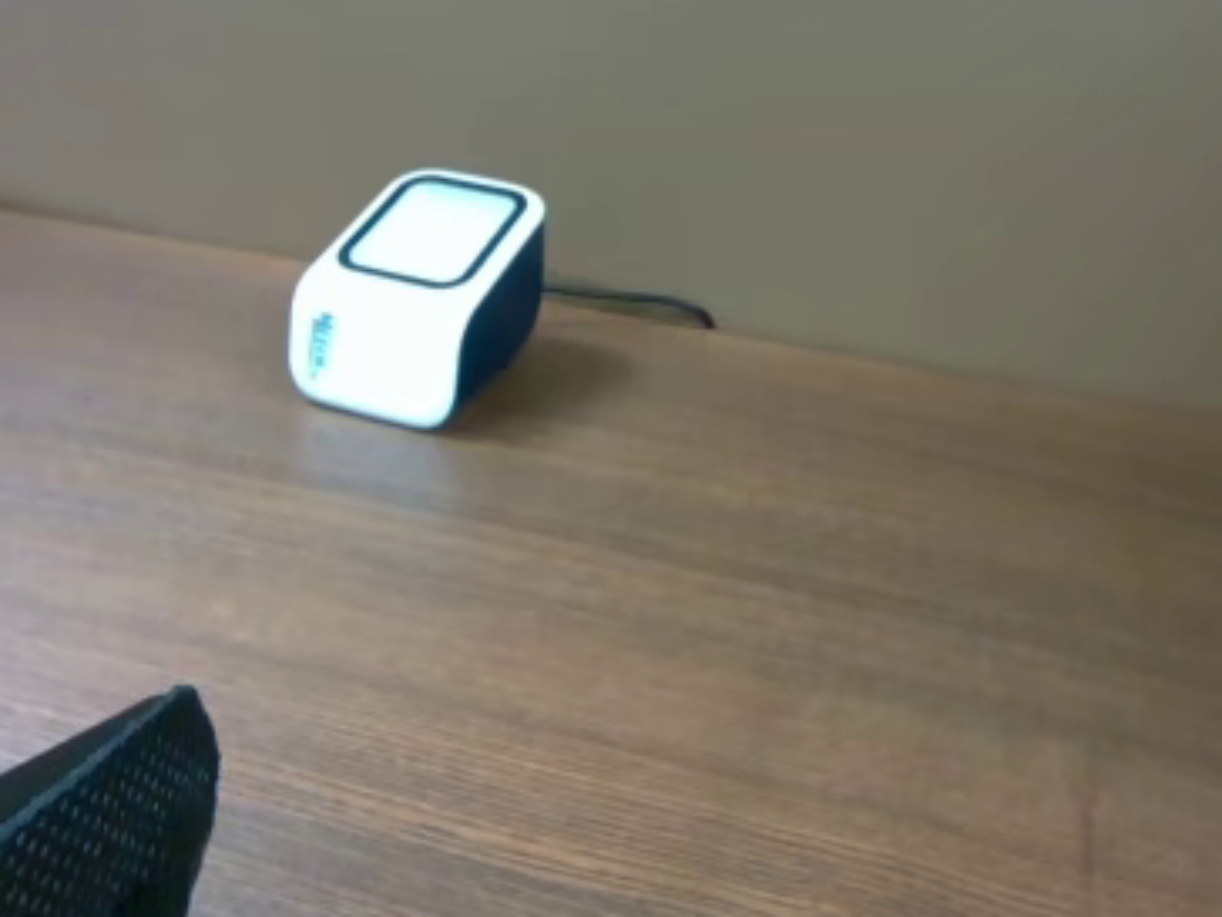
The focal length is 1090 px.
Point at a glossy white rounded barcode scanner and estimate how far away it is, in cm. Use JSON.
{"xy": [417, 293], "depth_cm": 49.8}
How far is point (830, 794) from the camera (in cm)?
33.8
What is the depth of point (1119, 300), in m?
0.598
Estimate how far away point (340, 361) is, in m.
0.508
